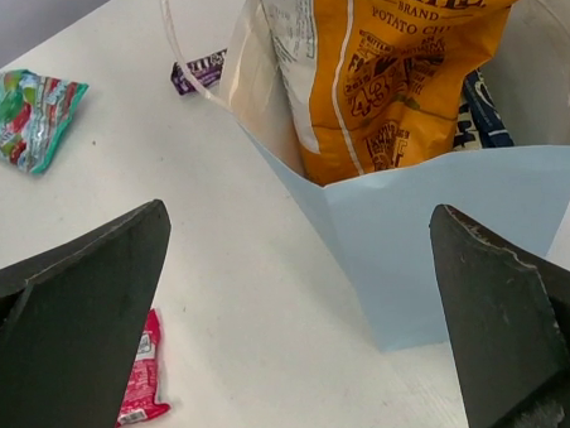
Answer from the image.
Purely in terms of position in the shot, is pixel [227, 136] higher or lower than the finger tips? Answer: Higher.
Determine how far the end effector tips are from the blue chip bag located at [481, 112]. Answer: Approx. 20.2 centimeters.
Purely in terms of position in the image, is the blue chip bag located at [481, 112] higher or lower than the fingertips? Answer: Higher.
